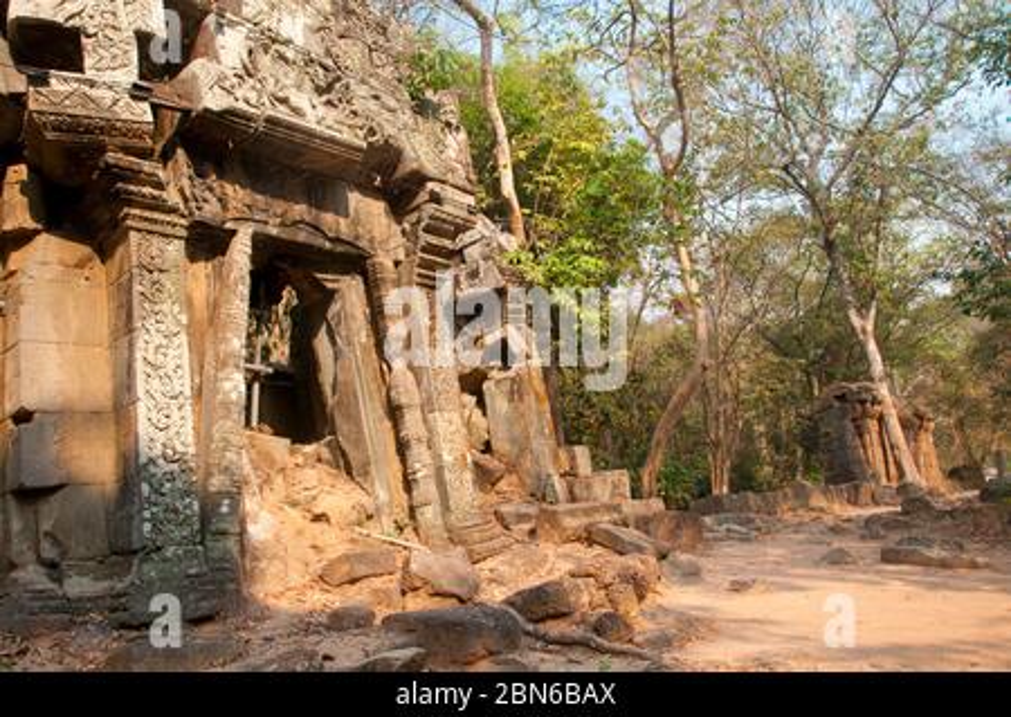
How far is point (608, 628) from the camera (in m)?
4.824
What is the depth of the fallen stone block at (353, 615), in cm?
478.1
